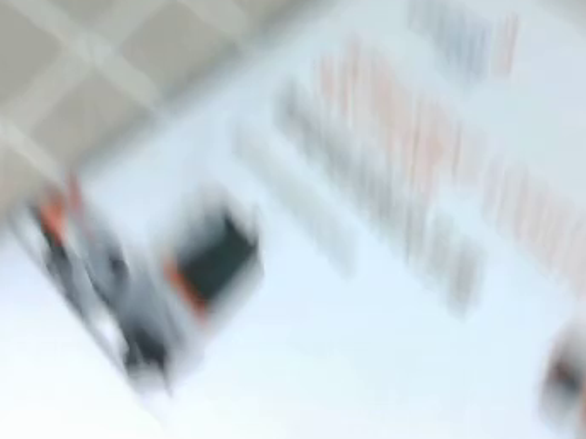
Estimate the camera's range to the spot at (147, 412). Estimated at 31.3 cm.
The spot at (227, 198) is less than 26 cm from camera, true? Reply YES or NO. NO
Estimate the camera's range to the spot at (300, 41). The depth is 36.2 cm.
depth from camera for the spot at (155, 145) Looks like 34.2 cm.
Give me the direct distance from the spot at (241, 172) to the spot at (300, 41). About 5.5 cm, straight-line.
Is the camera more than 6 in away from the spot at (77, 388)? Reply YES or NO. YES
